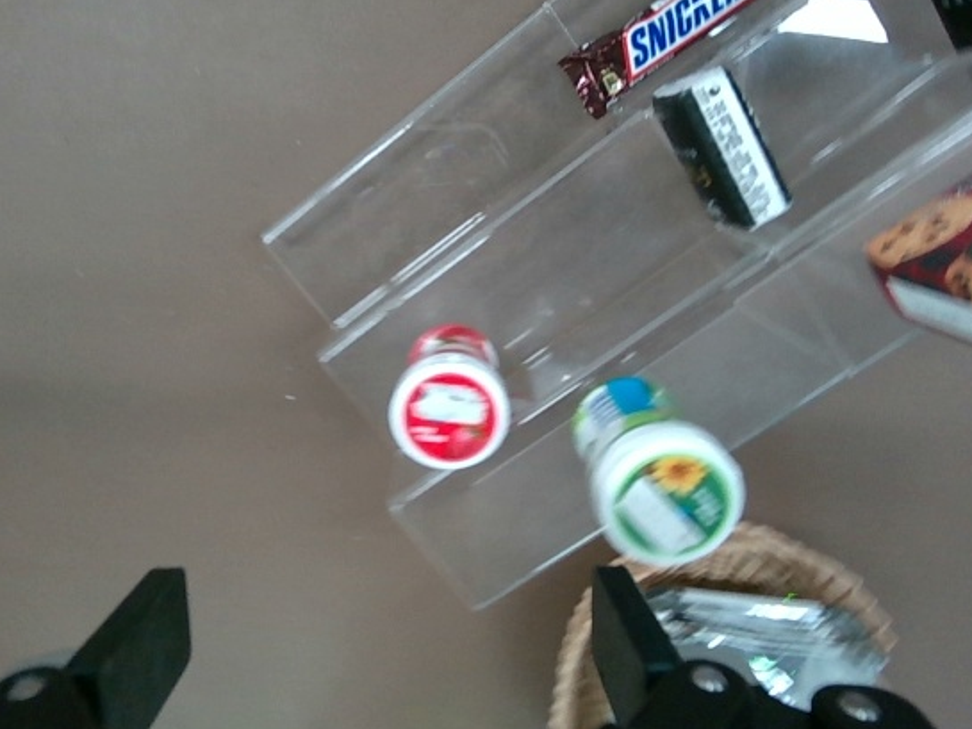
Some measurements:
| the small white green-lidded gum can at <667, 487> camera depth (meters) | 0.26 |
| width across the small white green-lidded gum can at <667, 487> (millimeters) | 53 |
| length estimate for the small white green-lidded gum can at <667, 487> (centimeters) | 9 |
